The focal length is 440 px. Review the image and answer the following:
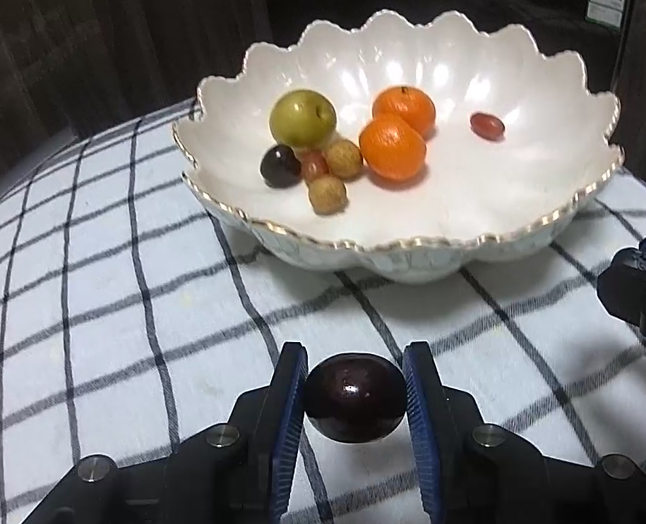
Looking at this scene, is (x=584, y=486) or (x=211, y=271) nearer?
(x=584, y=486)

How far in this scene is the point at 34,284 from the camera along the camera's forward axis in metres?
0.276

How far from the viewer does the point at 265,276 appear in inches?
10.09

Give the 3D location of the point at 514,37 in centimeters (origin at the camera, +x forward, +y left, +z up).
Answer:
(29.5, -15.4, 18.4)

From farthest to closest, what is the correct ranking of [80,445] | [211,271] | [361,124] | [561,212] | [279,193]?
[361,124] > [279,193] > [211,271] > [80,445] > [561,212]

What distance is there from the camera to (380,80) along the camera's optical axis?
0.353 m

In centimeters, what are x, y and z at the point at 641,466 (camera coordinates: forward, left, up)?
(14.3, -14.4, -9.7)

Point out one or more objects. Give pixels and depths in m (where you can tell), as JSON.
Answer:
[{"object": "bowl", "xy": [233, 187]}, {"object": "dark plum", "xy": [355, 398], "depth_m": 0.105}]

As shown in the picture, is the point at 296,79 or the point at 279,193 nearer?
the point at 279,193

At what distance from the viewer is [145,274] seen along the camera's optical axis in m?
0.271

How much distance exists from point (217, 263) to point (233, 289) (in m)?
0.025

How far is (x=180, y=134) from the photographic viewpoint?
0.837 feet

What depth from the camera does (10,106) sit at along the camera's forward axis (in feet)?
1.535

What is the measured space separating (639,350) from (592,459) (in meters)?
0.067

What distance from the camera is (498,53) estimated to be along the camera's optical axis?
0.309 metres

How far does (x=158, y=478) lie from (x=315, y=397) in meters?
0.047

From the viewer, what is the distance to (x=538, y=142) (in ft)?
0.911

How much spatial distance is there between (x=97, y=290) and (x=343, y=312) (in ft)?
0.551
